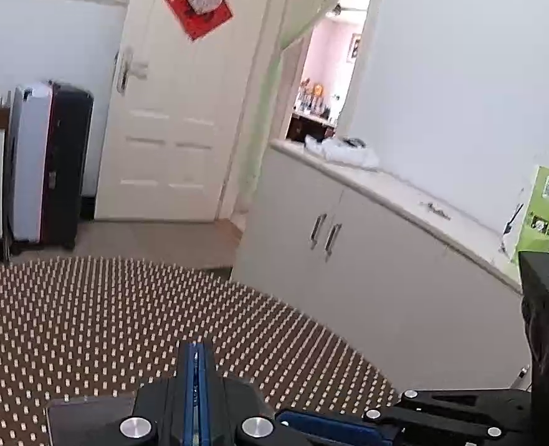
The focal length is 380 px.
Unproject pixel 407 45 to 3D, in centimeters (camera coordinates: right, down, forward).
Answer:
(60.7, -76.4, 147.2)

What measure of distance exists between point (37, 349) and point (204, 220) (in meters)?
2.314

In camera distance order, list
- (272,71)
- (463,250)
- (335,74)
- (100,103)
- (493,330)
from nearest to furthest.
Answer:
(493,330), (463,250), (100,103), (272,71), (335,74)

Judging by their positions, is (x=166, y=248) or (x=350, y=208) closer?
(x=350, y=208)

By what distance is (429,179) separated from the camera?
145.6 centimetres

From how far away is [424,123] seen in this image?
145.4cm

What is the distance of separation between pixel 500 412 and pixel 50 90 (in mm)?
1735

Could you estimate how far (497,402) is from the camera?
0.517 ft

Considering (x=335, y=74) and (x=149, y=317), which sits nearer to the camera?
(x=149, y=317)

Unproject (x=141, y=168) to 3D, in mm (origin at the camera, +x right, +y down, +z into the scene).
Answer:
(-776, -333, 2153)

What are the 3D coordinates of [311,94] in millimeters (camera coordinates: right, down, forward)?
(573, -1817, 5235)

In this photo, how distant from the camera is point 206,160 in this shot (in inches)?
94.25

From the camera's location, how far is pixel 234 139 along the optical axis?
2.455 meters

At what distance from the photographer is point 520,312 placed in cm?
74.9

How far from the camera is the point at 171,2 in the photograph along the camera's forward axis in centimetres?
182.2

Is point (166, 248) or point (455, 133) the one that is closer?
point (455, 133)

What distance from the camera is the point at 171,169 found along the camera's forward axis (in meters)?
2.274

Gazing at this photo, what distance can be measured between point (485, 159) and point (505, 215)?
0.216 m

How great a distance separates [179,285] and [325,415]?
1.105 feet

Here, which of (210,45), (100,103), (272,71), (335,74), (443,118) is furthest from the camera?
(335,74)

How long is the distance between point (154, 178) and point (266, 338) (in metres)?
1.983

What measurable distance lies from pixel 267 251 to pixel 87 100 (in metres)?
1.003

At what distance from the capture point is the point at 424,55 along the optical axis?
1.416m
